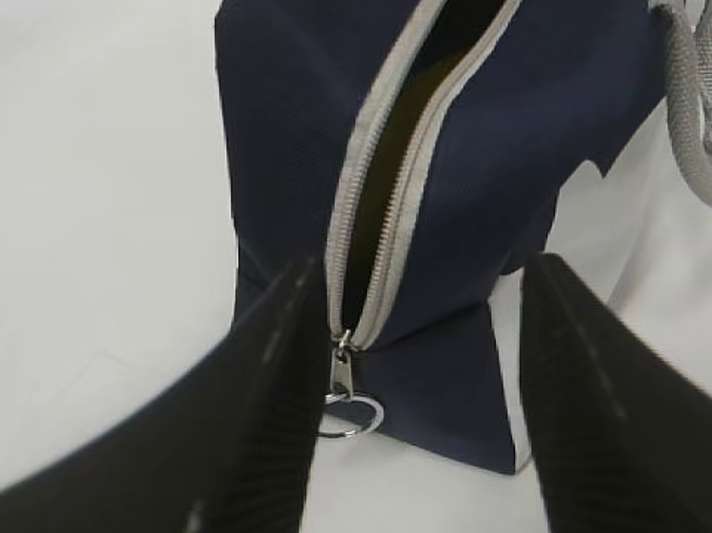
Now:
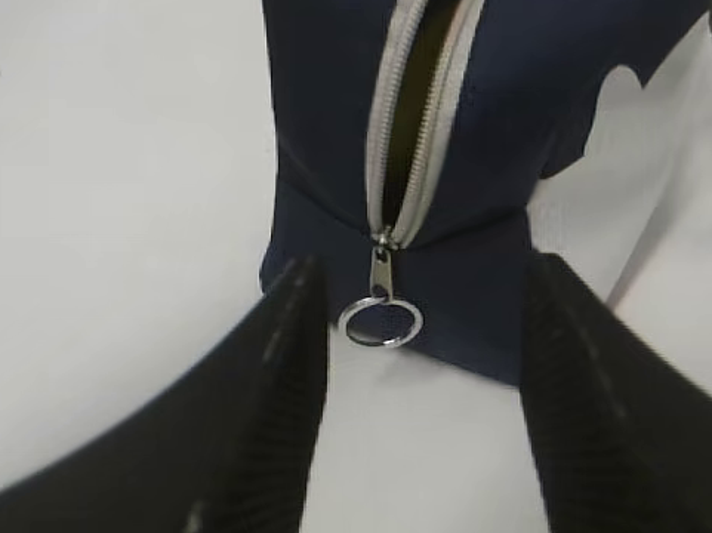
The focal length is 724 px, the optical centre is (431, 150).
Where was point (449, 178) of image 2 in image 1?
[408, 288]
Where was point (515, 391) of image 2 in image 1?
[478, 471]
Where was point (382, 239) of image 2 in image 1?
[342, 342]
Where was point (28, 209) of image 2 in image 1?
out of view
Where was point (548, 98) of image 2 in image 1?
[506, 214]
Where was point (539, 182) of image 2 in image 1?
[501, 278]
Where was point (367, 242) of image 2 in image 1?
[328, 341]
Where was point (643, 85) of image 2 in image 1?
[603, 174]
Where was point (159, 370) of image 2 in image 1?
hidden
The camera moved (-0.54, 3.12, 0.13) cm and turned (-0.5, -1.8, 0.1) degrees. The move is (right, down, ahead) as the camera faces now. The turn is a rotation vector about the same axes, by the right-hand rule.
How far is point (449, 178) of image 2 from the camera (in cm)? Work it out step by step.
In image 1: (408, 288)
Lens distortion: small
Without the rotation = (408, 288) rotated by (0.5, 1.8, -0.1) degrees = (431, 281)
Parallax in y = 281 - 178 = 103 px
Pixels from centre = 281 - 150 = 131 px
Depth = (focal length * move down - pixels from centre * move ahead) / parallax = (724 * 3.12 - 131 * 0.13) / 103 = (2258.88 - 17.03) / 103 = 2241.85 / 103 = 21.8 cm
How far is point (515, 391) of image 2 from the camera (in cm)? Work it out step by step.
In image 1: (478, 471)
Lens distortion: small
Without the rotation = (478, 471) rotated by (0.5, 1.8, -0.1) degrees = (501, 464)
Parallax in y = 464 - 391 = 73 px
Pixels from centre = 464 - 150 = 314 px
Depth = (focal length * move down - pixels from centre * move ahead) / parallax = (724 * 3.12 - 314 * 0.13) / 73 = (2258.88 - 40.82) / 73 = 2218.06 / 73 = 30.4 cm
